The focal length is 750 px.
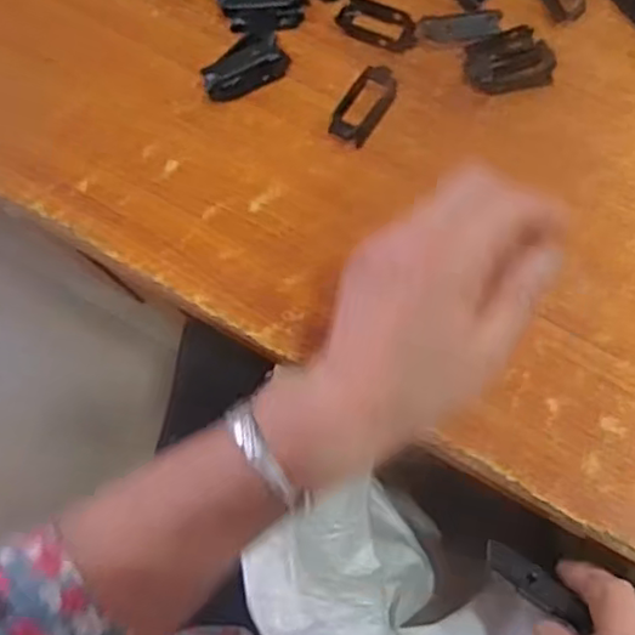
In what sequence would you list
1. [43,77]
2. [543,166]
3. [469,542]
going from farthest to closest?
[469,542] → [43,77] → [543,166]

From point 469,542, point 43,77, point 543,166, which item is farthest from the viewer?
point 469,542

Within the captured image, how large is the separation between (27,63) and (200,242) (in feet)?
0.521

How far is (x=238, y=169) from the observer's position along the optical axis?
45.6cm

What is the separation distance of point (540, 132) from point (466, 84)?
5.4cm

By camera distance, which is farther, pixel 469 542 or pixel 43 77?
pixel 469 542

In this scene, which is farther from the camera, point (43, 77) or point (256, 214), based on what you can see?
point (43, 77)

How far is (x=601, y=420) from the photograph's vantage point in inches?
14.46

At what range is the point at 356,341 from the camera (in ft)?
1.006

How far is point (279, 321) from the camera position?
0.419 meters

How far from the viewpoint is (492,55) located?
0.437m

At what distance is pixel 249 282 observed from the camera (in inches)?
16.89

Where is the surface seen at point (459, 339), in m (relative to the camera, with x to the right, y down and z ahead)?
(0.059, 0.009, 0.302)

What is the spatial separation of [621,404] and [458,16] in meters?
0.253

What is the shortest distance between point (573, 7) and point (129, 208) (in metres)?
0.291

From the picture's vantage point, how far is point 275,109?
18.33 inches

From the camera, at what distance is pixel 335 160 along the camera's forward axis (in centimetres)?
44.8

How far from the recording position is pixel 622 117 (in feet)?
1.388

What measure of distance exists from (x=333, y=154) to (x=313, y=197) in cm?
3.0

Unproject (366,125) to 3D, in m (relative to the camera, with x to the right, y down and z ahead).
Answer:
(0.031, -0.112, 0.446)

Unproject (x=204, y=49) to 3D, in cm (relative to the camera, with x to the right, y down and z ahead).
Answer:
(-6.3, -16.2, 48.6)

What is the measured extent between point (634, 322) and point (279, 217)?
20.6 centimetres
